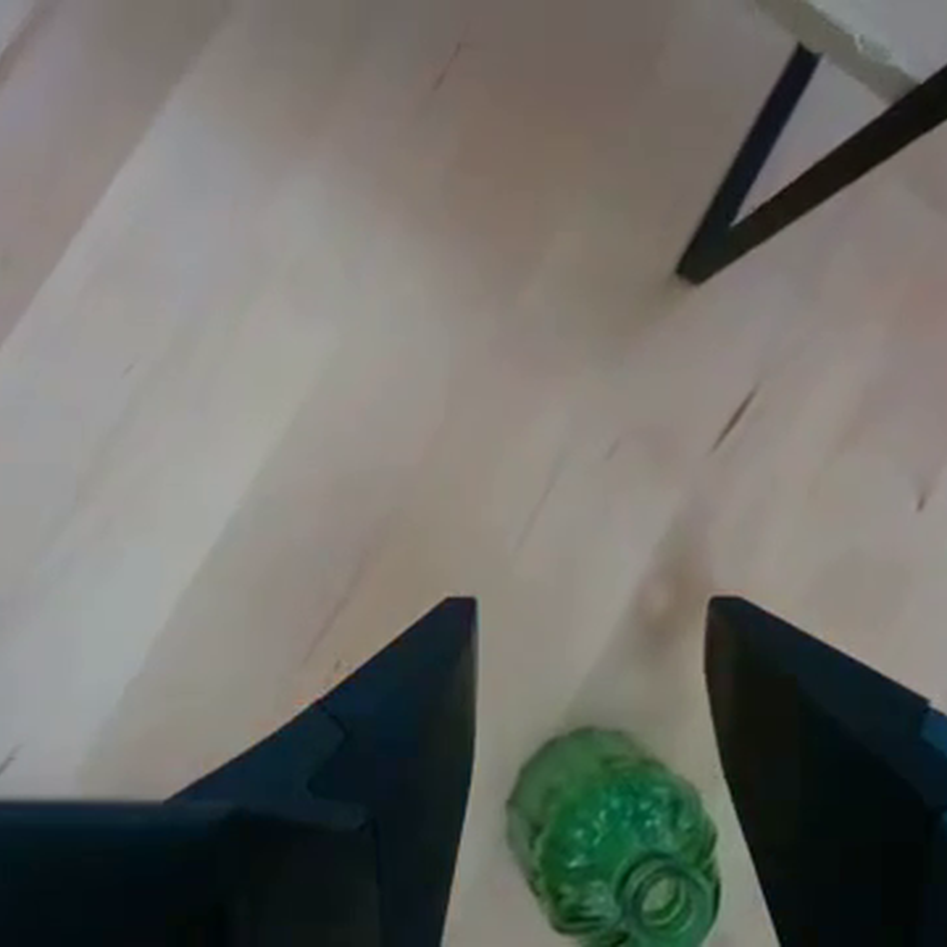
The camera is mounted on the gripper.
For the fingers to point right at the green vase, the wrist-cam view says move down.
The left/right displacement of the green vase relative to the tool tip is 2 cm right.
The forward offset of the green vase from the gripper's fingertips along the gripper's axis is 11 cm.
